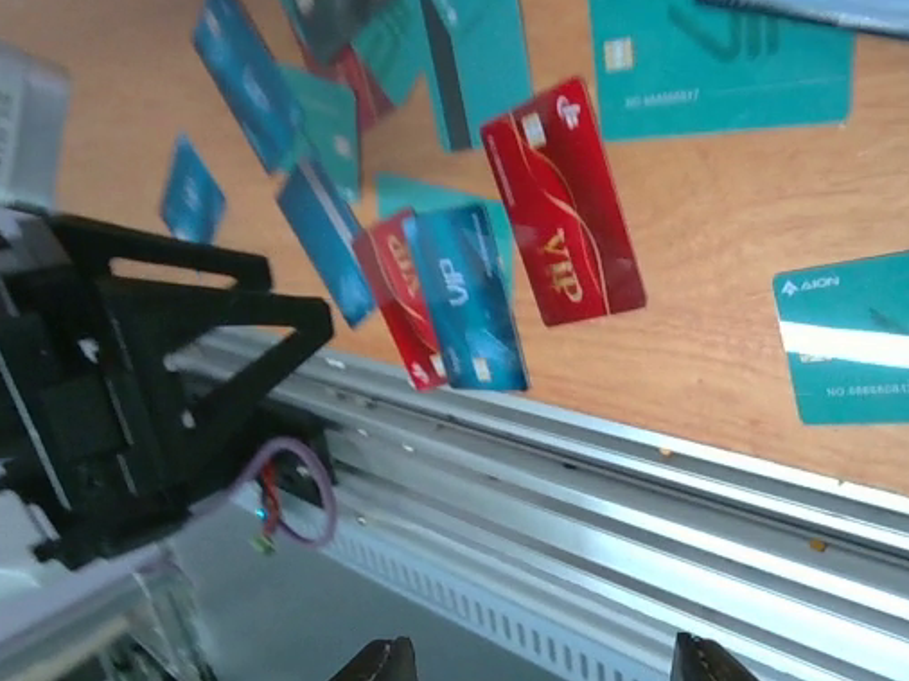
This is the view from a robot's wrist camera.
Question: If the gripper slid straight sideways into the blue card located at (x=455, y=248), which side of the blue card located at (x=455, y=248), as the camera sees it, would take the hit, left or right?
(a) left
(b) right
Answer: (b)

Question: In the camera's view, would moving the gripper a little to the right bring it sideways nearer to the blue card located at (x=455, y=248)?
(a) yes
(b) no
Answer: (b)

